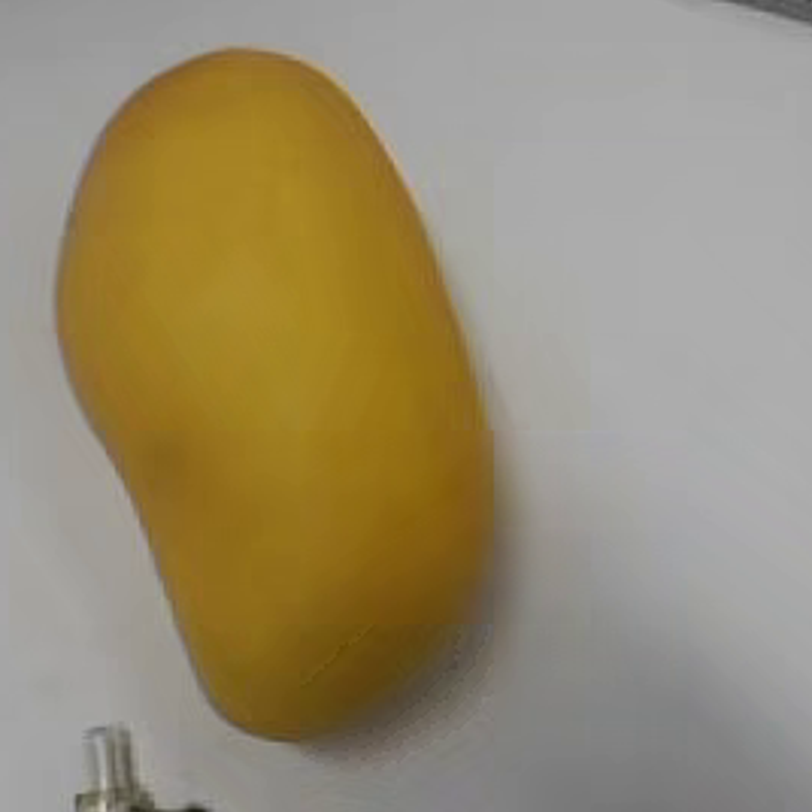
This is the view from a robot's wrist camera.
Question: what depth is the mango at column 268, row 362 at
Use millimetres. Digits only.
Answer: 228

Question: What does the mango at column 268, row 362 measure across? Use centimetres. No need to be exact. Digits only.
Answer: 6

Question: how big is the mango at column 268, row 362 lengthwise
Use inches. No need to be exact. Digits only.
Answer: 4

